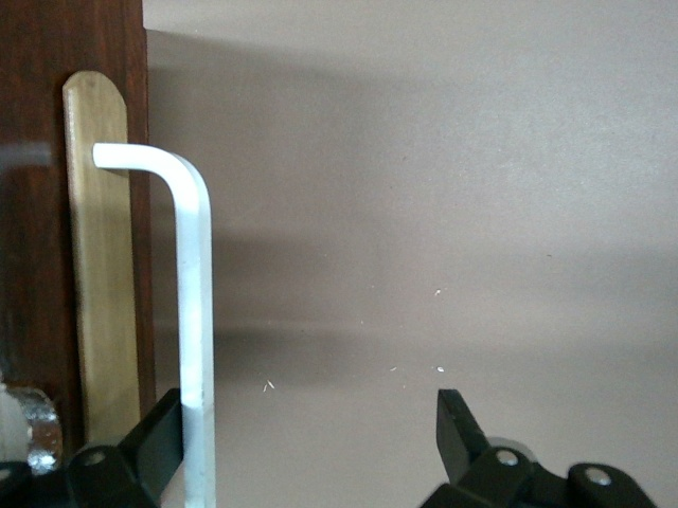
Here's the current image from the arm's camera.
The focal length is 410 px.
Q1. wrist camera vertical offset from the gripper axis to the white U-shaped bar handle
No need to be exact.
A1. Looking through the wrist camera, the vertical separation between the gripper's forward line and the white U-shaped bar handle is 9 cm up.

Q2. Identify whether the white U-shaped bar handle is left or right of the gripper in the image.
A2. With respect to the fingers, the white U-shaped bar handle is located on the left.

